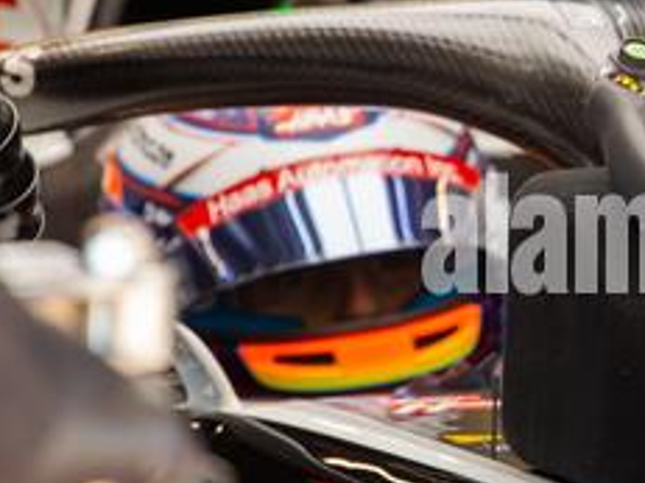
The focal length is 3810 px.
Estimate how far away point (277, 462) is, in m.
2.10
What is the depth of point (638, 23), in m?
2.28
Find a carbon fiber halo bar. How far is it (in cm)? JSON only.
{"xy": [403, 62], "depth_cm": 225.3}
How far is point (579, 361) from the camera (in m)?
1.98
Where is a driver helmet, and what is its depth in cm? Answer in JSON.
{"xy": [305, 238], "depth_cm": 249.2}
